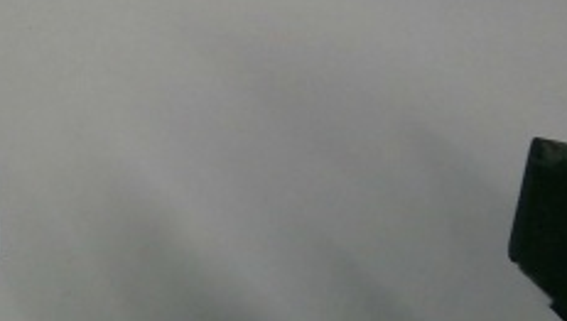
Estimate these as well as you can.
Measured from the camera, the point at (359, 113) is 16.1 cm away.
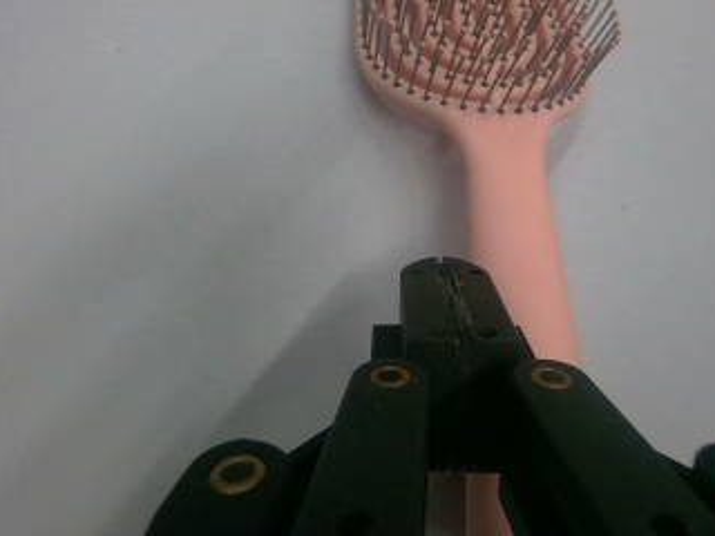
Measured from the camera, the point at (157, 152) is 14.2 cm away.
